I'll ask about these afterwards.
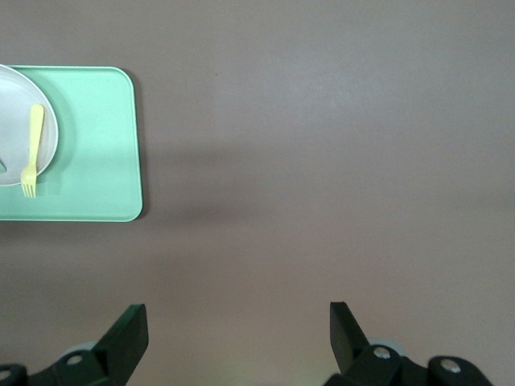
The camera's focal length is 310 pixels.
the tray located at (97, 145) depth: 54 cm
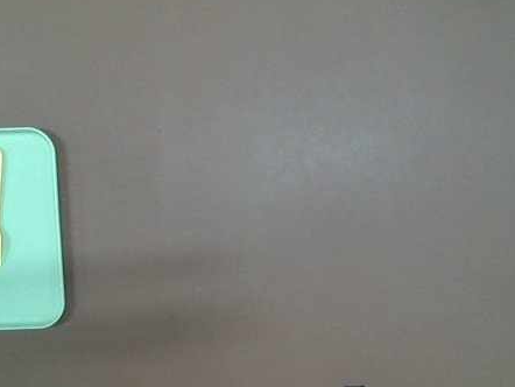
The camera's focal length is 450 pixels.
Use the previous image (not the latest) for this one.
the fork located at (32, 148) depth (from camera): 53 cm
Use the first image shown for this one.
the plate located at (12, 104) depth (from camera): 52 cm
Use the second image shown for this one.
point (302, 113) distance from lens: 61 cm
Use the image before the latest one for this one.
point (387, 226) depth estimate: 57 cm
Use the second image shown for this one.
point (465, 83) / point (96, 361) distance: 62 cm
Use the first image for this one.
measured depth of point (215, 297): 61 cm
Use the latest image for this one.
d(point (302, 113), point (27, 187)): 38 cm
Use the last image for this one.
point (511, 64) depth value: 62 cm
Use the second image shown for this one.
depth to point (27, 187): 58 cm
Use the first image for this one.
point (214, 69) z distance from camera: 51 cm
